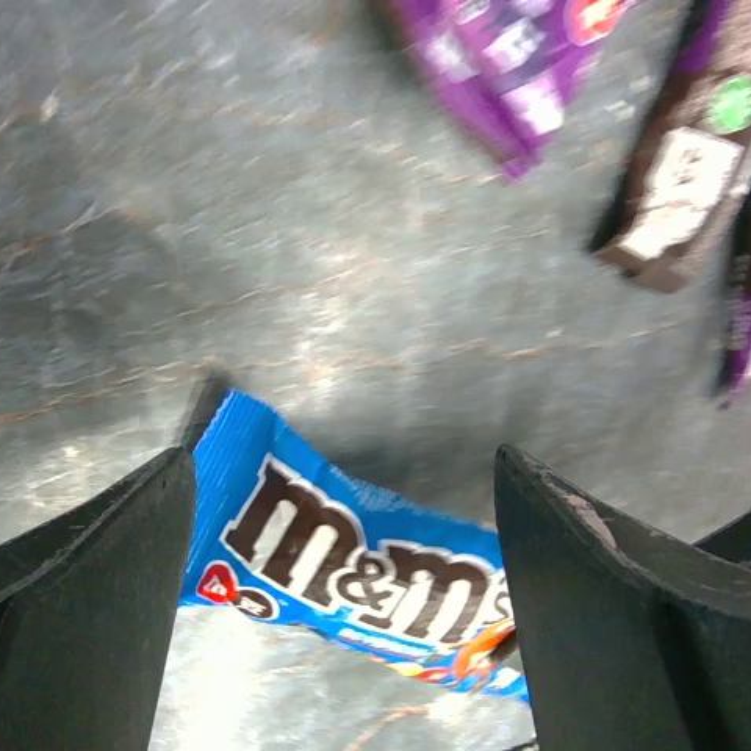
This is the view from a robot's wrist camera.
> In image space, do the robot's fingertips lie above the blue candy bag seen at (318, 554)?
Yes.
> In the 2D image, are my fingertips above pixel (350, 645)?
Yes.
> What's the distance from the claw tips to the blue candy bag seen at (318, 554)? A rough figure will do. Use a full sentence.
Distance from the claw tips to the blue candy bag is estimated at 0.04 metres.
